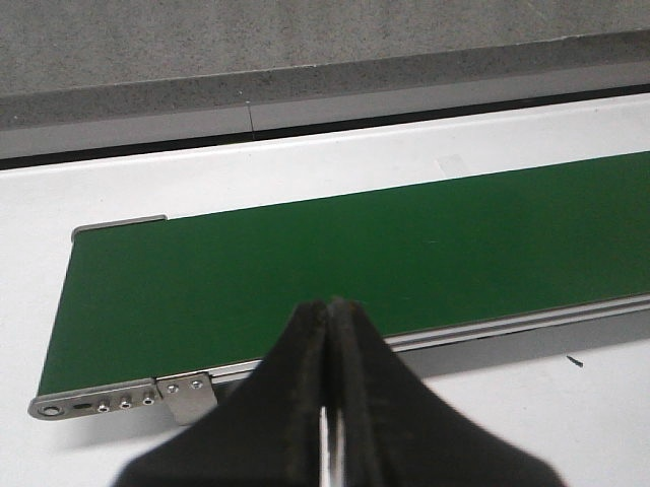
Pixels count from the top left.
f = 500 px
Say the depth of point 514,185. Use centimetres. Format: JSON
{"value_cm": 44.7}
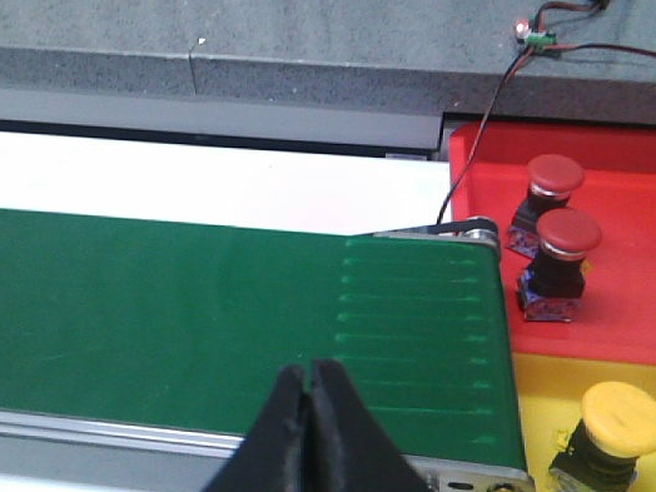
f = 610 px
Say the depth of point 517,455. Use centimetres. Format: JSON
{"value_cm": 29.1}
